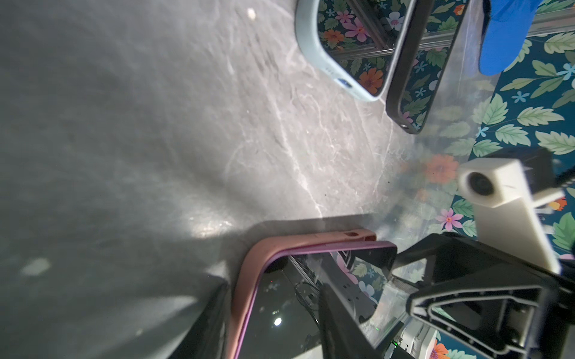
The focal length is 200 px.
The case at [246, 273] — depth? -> 93 mm
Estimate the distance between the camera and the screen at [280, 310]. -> 101 mm
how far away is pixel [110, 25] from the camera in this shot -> 49 mm
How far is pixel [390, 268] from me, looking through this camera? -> 179 mm
